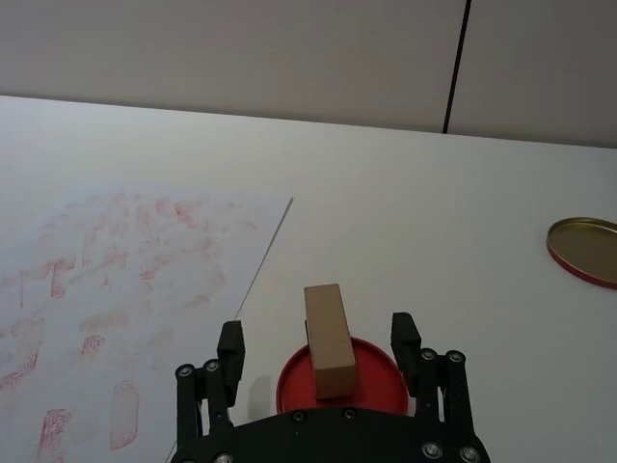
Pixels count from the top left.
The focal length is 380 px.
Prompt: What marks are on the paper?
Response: The paper has scattered, faded red smudges and block-shaped prints.

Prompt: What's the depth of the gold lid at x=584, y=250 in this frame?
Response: 26.8 cm.

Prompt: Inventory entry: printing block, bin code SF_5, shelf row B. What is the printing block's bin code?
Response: SF_5

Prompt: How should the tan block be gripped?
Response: Gently, by its opposite sides

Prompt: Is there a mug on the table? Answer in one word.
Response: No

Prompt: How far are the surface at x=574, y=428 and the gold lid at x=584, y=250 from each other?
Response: 13.6 cm.

